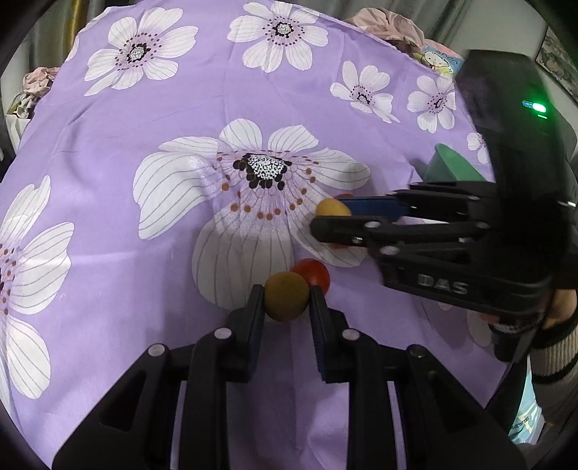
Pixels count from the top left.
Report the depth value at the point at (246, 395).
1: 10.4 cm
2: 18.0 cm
1
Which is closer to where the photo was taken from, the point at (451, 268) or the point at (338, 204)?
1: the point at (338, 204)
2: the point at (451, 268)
2
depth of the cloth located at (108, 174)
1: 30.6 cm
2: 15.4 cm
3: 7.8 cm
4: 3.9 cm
2
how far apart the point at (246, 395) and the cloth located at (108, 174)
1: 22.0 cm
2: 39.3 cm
1
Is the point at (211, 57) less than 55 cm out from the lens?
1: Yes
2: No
1
